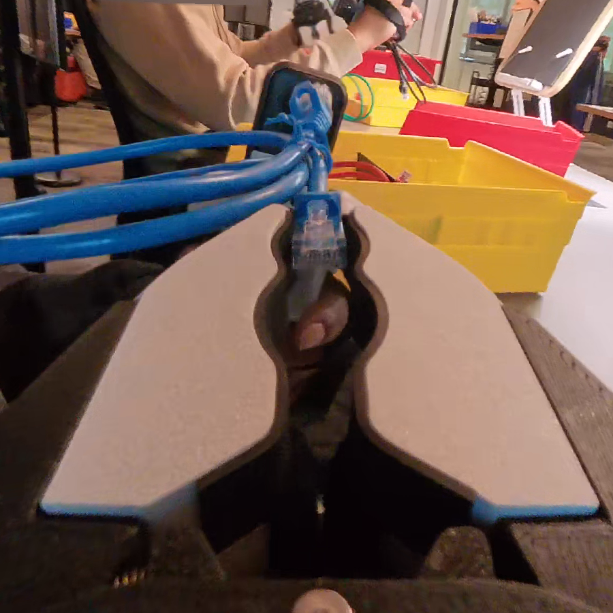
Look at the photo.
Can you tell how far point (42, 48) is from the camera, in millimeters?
626 mm

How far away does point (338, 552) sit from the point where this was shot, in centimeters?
24.8 cm

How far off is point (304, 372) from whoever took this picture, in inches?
11.5 in

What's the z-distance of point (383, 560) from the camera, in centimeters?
24.7 cm

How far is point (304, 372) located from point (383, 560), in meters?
0.093 m

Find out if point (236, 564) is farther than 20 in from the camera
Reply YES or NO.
NO

